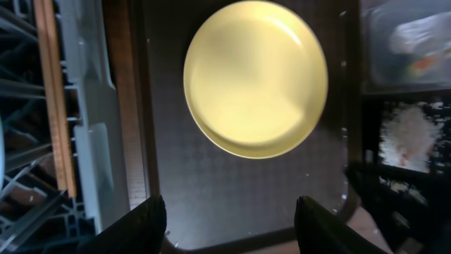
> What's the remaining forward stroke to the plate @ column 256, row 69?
around 21.9 cm
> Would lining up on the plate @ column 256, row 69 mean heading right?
yes
